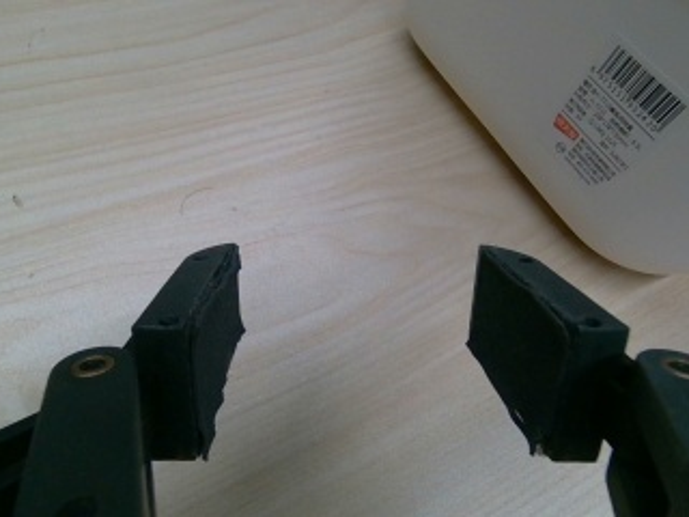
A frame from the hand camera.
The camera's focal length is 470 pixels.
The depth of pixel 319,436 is 12.7 cm.
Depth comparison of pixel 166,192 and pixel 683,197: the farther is pixel 166,192.
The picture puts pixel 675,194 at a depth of 13.3 cm.
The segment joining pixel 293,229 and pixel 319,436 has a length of 6.7 cm.
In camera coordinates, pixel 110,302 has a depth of 13.5 cm.
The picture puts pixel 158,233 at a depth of 14.9 cm.
